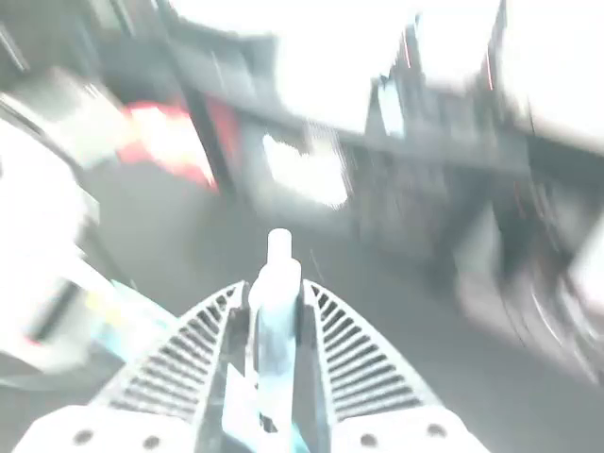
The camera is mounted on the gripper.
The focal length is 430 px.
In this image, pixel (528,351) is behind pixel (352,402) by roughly 0.397 m.
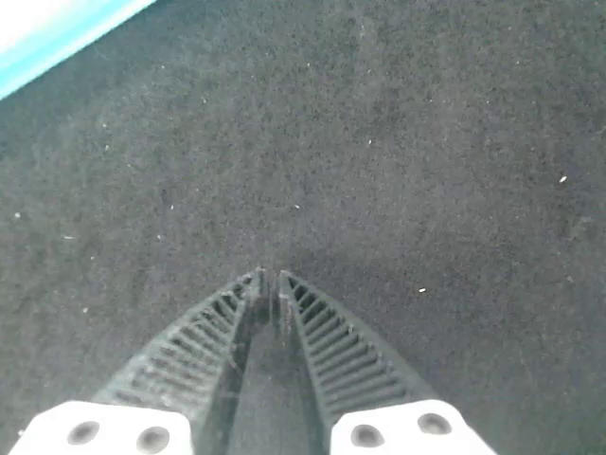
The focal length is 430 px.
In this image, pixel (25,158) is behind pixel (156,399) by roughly 0.070 m.
